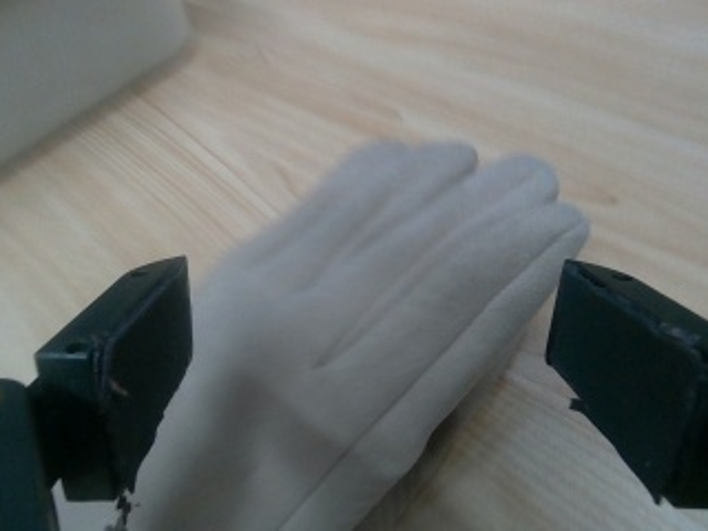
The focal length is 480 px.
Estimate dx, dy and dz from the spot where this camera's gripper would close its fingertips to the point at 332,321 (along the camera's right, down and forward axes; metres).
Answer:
(-0.007, 0.008, 0.026)

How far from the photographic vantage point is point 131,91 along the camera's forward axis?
0.861 ft

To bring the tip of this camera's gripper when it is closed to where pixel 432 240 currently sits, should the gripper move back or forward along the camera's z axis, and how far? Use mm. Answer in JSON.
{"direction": "forward", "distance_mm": 46}

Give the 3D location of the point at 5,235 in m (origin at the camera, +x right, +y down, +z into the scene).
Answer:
(-0.158, -0.014, 0.206)

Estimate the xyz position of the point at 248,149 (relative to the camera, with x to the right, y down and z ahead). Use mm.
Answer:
(-50, -55, 223)

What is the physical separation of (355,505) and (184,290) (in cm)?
6.0

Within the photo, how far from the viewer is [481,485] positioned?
0.431ft

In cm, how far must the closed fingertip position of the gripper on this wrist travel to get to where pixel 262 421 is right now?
4.0

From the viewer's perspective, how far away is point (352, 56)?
259 mm

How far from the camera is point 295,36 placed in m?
0.278

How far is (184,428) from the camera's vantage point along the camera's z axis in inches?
4.78

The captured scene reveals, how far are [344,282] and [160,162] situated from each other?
0.126m

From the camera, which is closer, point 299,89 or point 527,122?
point 527,122

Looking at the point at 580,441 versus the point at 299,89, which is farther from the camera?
the point at 299,89

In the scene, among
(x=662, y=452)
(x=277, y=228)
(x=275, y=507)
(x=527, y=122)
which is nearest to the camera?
(x=662, y=452)

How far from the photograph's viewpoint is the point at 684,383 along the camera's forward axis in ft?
0.228

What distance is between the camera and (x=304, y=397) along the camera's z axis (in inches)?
4.74

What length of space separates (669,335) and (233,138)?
20.1 centimetres

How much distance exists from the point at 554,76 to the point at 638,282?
174 millimetres

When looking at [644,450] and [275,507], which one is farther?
[275,507]

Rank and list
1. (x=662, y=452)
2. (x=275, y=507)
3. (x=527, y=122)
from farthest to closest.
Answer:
(x=527, y=122), (x=275, y=507), (x=662, y=452)

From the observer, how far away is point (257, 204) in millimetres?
201

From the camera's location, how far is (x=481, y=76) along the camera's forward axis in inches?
9.32

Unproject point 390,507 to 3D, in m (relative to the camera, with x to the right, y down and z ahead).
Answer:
(0.009, 0.061, 0.120)

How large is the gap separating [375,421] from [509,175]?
106 millimetres

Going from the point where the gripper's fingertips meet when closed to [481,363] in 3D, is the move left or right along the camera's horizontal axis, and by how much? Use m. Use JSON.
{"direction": "right", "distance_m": 0.030}

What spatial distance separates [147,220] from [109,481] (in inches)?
6.01
